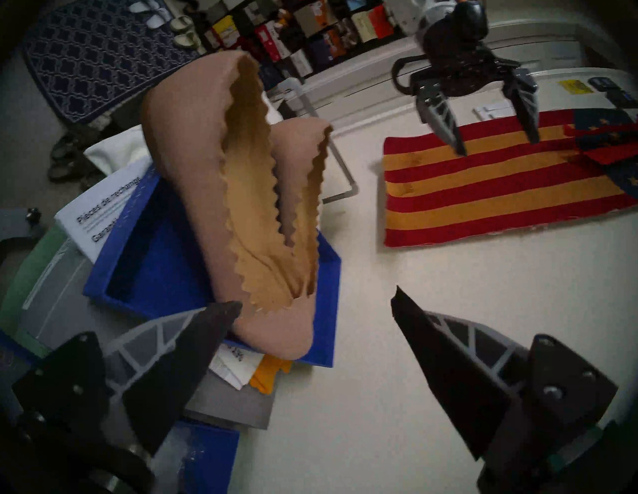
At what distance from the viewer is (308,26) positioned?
1459 mm

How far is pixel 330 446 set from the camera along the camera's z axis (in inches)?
12.21

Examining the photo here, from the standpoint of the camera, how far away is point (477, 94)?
0.651 m

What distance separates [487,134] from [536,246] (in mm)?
324

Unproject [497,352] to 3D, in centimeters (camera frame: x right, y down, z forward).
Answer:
(5.3, 3.2, 6.5)

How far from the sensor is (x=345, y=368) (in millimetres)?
373

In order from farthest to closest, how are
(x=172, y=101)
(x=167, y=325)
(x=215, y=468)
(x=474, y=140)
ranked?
1. (x=474, y=140)
2. (x=215, y=468)
3. (x=172, y=101)
4. (x=167, y=325)

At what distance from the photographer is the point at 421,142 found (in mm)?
591

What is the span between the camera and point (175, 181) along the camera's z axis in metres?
0.126

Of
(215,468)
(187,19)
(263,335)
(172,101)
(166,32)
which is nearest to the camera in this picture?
(172,101)

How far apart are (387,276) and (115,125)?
126.4 centimetres

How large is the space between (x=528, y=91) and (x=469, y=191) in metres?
0.265

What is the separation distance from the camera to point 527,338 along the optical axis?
0.283m

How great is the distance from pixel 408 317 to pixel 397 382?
11.40 inches

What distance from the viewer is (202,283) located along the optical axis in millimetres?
192

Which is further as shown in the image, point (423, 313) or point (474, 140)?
point (474, 140)

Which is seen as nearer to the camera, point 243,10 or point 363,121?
point 363,121

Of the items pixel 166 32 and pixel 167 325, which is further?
pixel 166 32

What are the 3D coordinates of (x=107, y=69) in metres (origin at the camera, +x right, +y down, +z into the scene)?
(-1.072, -0.897, 0.913)

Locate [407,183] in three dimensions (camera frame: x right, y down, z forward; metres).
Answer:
(0.207, -0.148, 0.555)

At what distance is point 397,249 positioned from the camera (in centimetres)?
46.5

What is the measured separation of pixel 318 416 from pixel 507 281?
351 millimetres

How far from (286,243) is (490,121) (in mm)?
612
